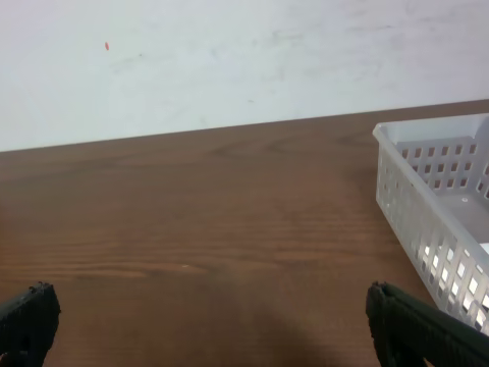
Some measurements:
Prompt: How far ahead, along the approach direction, is the white basket seen at (454, 177) from the gripper fingers in m? Round it.
Response: About 0.26 metres along the axis.

Prompt: My fingers vs the white basket seen at (454, 177): how far apart, left to right in m? Round it.
Response: Probably 0.27 metres right.

